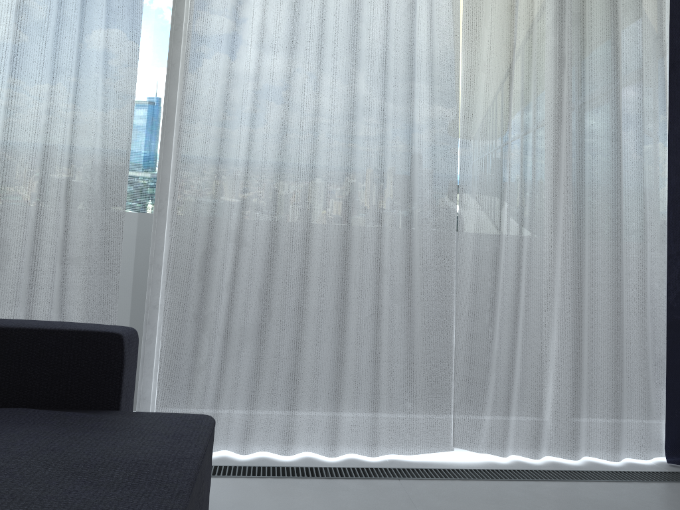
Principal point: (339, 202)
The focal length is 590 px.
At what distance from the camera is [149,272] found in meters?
2.31

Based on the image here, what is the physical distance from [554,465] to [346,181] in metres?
1.35

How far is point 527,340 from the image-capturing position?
7.73 feet

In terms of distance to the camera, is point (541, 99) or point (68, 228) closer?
point (68, 228)

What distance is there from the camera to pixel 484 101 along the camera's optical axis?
2.47 meters

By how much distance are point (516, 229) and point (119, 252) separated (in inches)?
61.5

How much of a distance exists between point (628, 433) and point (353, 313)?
1.22 meters

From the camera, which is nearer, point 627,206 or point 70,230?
point 70,230

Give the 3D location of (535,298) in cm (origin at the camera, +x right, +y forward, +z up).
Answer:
(79, 236, -39)

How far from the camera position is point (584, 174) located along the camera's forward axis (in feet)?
7.95

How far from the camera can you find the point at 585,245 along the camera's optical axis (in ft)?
7.86

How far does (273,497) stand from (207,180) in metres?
1.13

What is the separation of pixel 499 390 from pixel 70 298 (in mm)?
1674

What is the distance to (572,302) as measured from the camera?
2365mm

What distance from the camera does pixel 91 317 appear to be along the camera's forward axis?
7.23ft

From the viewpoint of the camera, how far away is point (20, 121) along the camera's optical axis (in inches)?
87.8

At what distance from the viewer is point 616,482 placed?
2.08 metres

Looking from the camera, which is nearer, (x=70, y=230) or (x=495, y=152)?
(x=70, y=230)

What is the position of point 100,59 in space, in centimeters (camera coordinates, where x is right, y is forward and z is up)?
(-95, 233, 57)

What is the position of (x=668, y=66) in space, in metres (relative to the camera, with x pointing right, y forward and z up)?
(1.44, 2.58, 0.60)

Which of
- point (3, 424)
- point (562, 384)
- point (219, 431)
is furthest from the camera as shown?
point (562, 384)

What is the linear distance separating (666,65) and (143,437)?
2.47 metres

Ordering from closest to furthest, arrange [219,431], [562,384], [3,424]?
[3,424]
[219,431]
[562,384]
